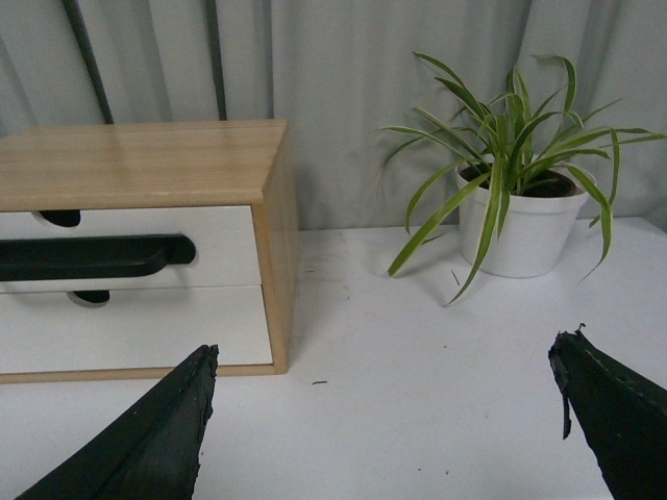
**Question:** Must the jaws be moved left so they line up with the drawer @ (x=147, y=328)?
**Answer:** yes

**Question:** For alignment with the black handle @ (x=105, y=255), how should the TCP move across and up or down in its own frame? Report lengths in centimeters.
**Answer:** 19 centimeters left, then 10 centimeters down

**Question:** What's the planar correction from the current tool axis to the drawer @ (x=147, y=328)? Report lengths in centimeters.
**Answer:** 19 centimeters left, then 19 centimeters down

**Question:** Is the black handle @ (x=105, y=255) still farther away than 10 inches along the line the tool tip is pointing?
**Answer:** no

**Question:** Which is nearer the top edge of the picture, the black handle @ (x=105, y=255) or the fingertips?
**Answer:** the black handle @ (x=105, y=255)

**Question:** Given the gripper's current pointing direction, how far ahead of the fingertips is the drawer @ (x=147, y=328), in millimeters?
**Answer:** 234 millimeters

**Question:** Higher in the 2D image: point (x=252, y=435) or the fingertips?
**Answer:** the fingertips

